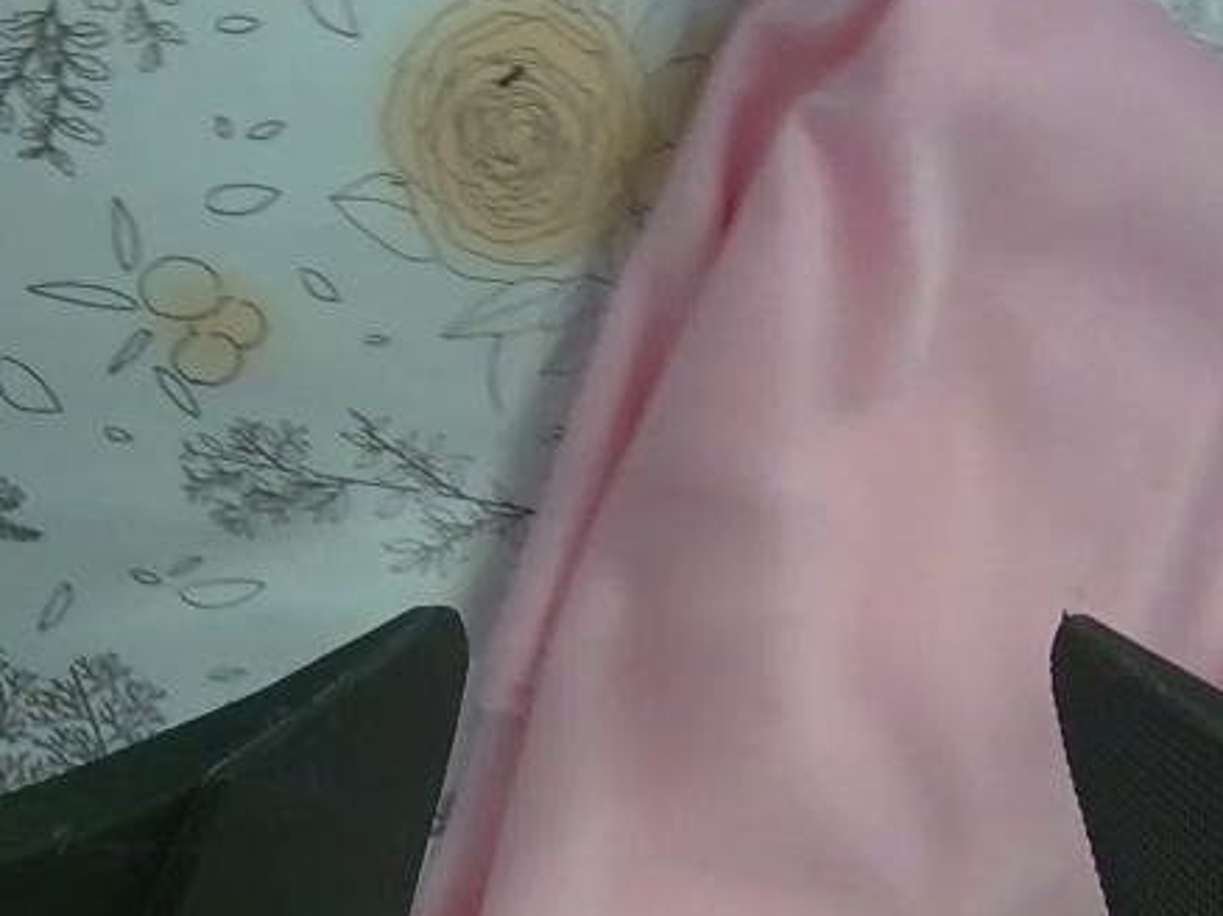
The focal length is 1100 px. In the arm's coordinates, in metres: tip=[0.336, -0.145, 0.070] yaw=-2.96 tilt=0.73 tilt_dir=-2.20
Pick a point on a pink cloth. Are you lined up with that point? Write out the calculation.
Pink cloth: pixel (1014, 322)
Spot straight below the gripper: (635, 548)
Gap right in the picture: about 0.072 m
Gap up in the picture: about 0.029 m
Picture right, in the arm's axes = (cos(yaw), sin(yaw)) = (cos(-2.96), sin(-2.96)) = (-0.984, -0.181)
Picture up, in the arm's axes = (-sin(yaw), cos(yaw)) = (0.181, -0.984)
Move = gap right * picture right + gap up * picture up = 0.072 * (-0.984, -0.181) + 0.029 * (0.181, -0.984) = (-0.066, -0.042) m
New position = tip + move = (0.336, -0.145) + (-0.066, -0.042) = (0.270, -0.187) m
Length of the move = sqrt((-0.066)^2 + (-0.042)^2) = 0.078 m
Lined up (within 0.02 m)? 0.078 >= 0.02, so no
